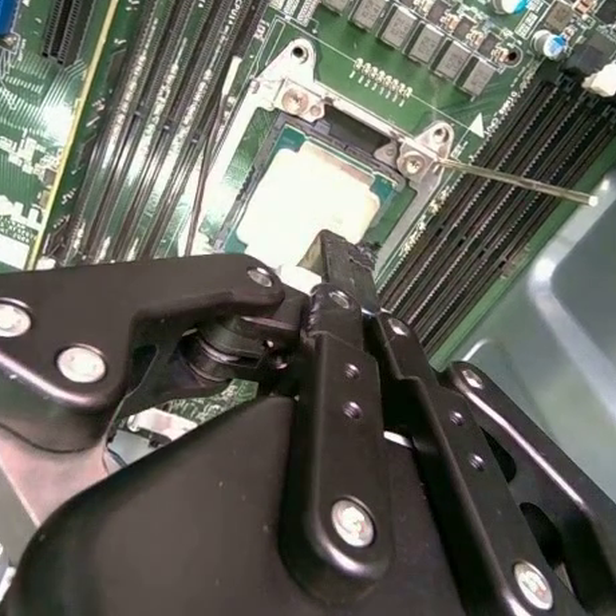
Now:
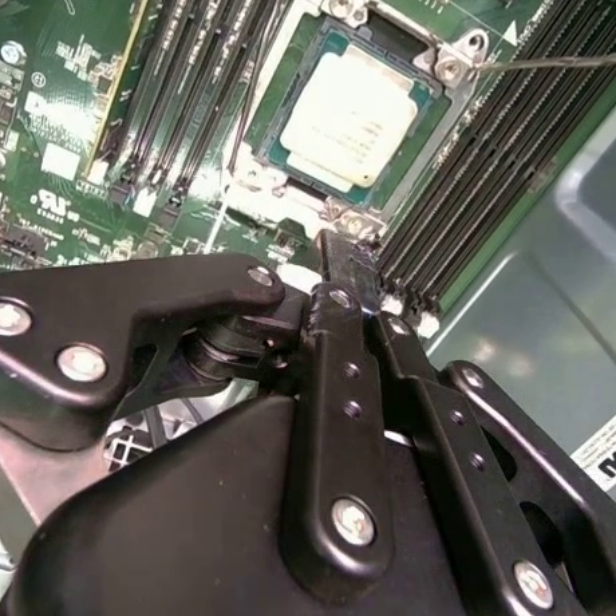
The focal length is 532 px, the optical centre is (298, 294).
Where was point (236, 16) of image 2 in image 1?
[185, 111]
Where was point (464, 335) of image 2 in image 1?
hidden
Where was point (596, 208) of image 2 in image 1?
[566, 302]
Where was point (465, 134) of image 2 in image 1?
[432, 224]
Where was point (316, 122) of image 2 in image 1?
[273, 216]
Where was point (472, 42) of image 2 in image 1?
[436, 133]
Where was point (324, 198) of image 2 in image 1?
hidden
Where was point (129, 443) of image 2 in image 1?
hidden
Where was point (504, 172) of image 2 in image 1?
[474, 260]
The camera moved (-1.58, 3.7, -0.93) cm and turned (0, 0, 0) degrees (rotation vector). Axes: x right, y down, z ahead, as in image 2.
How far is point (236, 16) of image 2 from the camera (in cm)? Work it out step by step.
Same point in image 1: (185, 111)
Lens distortion: small
Without the rotation = (185, 111) rotated by (0, 0, 0) degrees = (185, 111)
Disparity in y = 111 − 16 = 95 px
Pixels from centre = 111 − 294 = -183 px
Depth = (focal length × move down − pixels from centre × move ahead) ÷ disparity = (532 × 3.7 − (-183) × (-0.93)) ÷ 95 = (1968.4 − 170.19) ÷ 95 = 1798.21 ÷ 95 = 18.9 cm
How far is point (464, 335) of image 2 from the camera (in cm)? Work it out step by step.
Same point in image 1: hidden, so can't triangulate
Depth ≈ 24.4 cm
